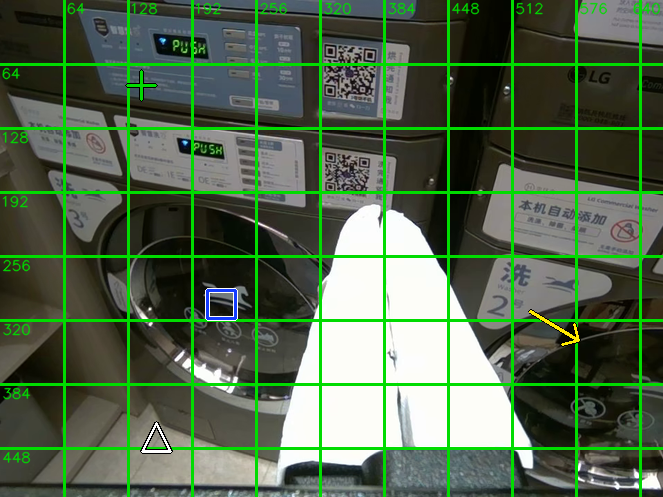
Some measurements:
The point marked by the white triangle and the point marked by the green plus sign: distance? ~107.1 centimetres
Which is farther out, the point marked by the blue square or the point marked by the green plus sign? the point marked by the blue square
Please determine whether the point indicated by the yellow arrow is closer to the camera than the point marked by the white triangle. yes
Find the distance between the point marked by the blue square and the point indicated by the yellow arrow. ~61.7 centimetres
